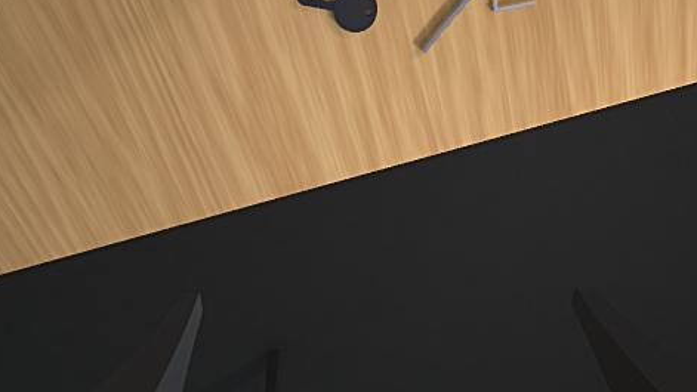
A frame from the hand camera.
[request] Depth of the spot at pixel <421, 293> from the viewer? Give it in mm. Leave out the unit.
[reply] 1639
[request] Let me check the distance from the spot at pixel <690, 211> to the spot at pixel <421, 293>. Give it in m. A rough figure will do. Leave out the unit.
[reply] 0.74
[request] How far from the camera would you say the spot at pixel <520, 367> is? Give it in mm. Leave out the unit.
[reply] 1807
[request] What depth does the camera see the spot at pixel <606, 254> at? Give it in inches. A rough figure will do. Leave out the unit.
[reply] 63
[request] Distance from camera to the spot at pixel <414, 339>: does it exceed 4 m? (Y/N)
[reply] N.
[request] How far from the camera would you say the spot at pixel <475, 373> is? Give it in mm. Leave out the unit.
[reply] 1809
